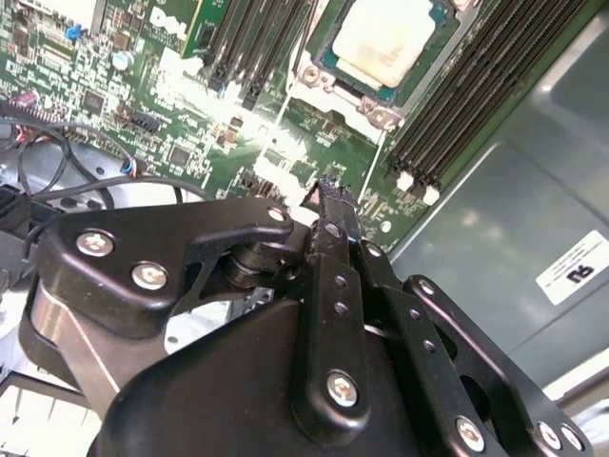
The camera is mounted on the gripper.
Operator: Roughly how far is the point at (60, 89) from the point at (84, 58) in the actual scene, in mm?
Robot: Roughly 26 millimeters
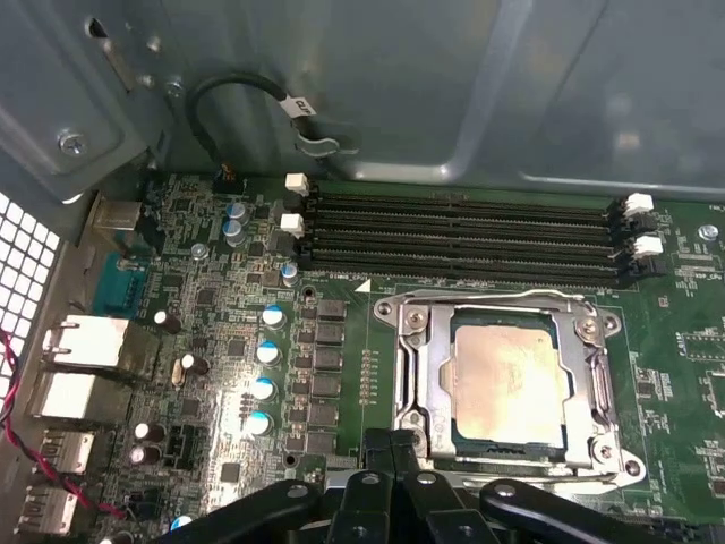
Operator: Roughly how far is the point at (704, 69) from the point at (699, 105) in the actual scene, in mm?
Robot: Roughly 18 millimeters
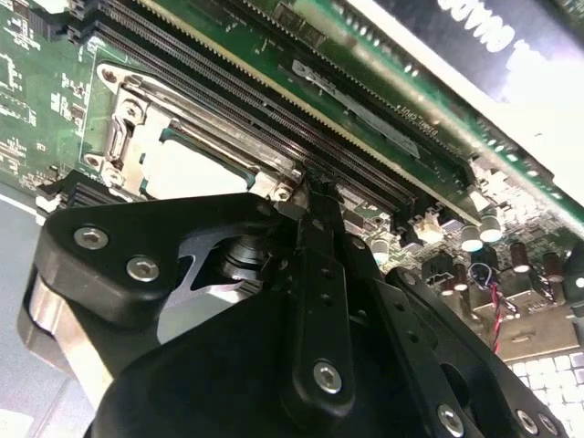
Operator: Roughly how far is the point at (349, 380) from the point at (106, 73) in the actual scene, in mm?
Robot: Roughly 135 millimeters
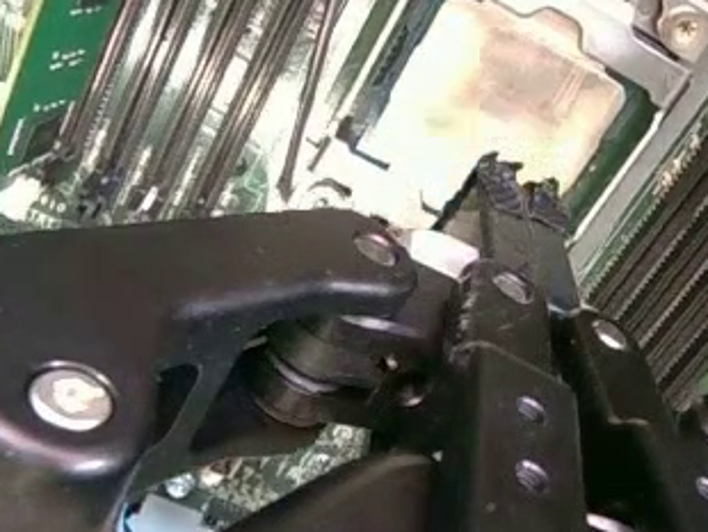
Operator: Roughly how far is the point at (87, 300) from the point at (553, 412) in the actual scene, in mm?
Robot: Roughly 47 millimeters
